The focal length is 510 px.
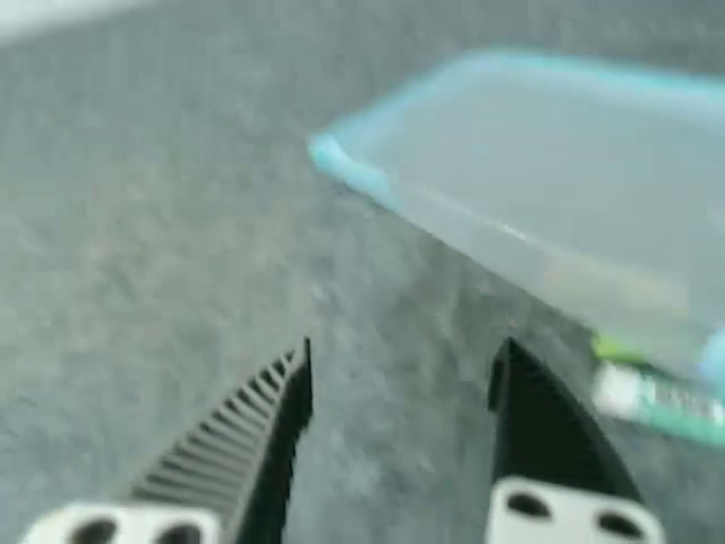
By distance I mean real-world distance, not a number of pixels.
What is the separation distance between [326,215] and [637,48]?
20.1cm

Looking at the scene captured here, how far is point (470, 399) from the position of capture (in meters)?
0.230

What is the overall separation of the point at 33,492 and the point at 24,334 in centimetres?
8.3

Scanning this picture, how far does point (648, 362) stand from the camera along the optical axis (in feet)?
0.741

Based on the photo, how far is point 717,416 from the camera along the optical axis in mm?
206

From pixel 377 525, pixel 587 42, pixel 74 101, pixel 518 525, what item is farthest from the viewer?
pixel 74 101

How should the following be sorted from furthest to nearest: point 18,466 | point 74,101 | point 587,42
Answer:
1. point 74,101
2. point 587,42
3. point 18,466

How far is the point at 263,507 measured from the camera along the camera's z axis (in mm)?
84

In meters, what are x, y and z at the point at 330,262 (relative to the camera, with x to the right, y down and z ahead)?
(-0.016, -0.005, 0.267)

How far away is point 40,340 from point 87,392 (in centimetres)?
4.5

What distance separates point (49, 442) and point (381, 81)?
10.52 inches

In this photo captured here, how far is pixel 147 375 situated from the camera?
0.258 m

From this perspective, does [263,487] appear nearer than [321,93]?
Yes

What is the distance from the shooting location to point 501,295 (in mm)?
246

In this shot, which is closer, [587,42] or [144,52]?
[587,42]

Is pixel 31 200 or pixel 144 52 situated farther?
pixel 144 52

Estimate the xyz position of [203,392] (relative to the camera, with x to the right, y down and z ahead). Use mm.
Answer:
(-76, 59, 250)

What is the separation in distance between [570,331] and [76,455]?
242mm

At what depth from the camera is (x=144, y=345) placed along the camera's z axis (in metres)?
0.265

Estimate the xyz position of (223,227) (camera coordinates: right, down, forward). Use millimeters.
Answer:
(-76, -25, 286)

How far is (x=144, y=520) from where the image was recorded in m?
0.072

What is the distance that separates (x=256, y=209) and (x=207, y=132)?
68 millimetres

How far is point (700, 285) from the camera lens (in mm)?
233
